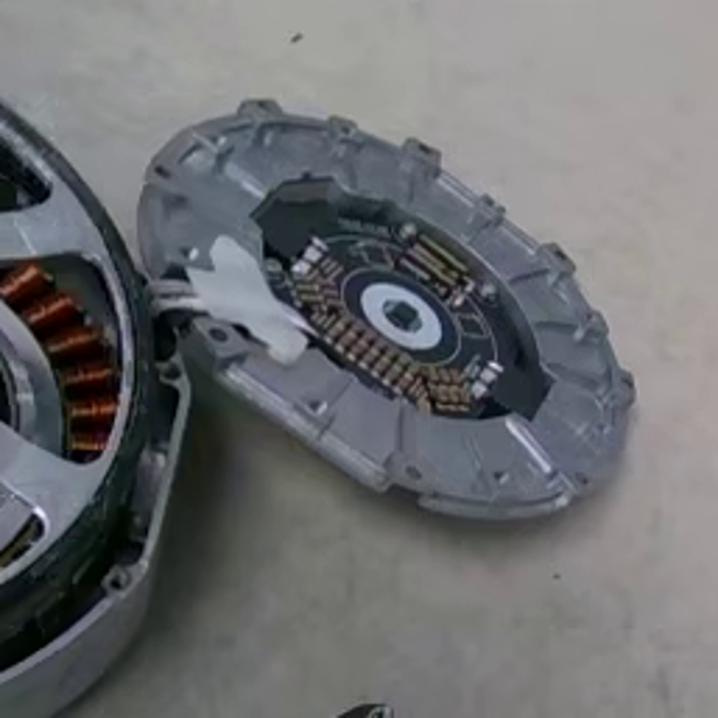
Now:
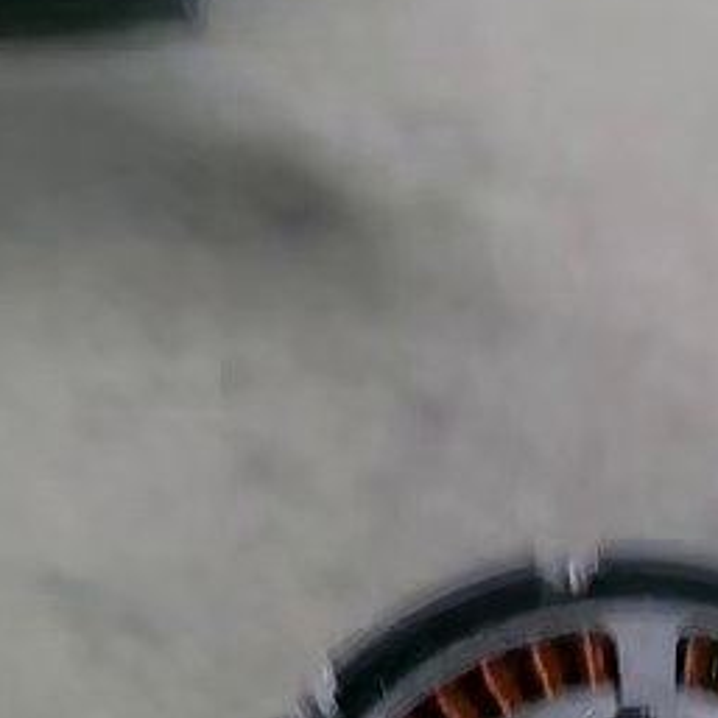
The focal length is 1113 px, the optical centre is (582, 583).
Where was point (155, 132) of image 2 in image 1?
out of view
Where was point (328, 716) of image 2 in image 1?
out of view
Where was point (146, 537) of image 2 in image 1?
out of view
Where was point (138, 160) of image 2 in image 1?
out of view
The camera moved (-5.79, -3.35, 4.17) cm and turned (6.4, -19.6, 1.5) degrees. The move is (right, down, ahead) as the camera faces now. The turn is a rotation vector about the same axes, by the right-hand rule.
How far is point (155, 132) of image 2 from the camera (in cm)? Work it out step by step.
Same point in image 1: out of view, so can't triangulate
Depth ≈ 19.2 cm
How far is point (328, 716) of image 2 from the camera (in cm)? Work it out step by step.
Same point in image 1: out of view, so can't triangulate
Depth ≈ 10.9 cm
